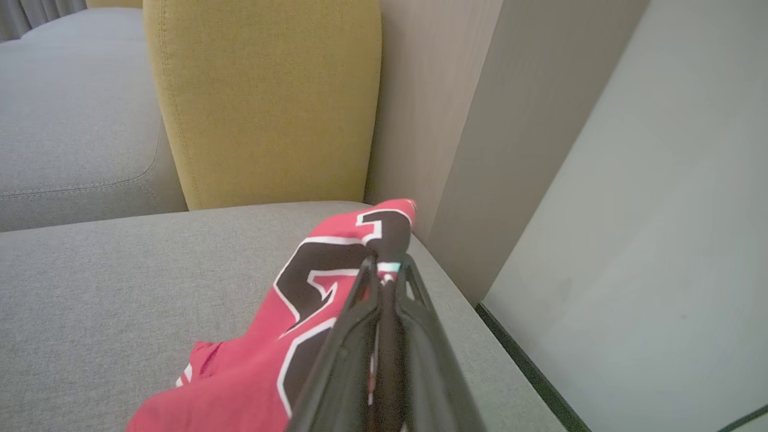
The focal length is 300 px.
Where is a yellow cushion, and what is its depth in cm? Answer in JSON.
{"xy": [267, 63], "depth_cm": 35.4}
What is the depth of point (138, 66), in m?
0.812
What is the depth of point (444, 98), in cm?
34.2
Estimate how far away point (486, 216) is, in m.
0.433
